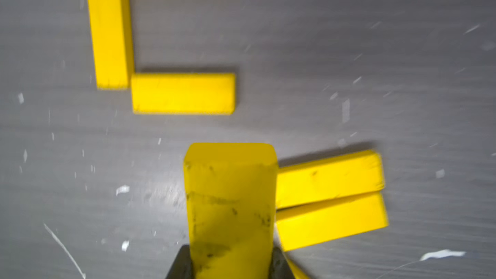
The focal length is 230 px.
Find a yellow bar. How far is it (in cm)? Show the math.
Location: (314, 223)
Opposite edges: (327, 200), (336, 238)
Size in the image = √((336 − 327)² + (238 − 200)²) = 39 px
Real size ≈ 3.3 cm
Distance from the camera = focal length × real size / size in the image = 230 × 3.3 / 39 = 19.5 cm
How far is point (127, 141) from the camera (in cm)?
22.2
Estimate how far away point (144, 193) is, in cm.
23.0
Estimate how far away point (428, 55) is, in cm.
17.5
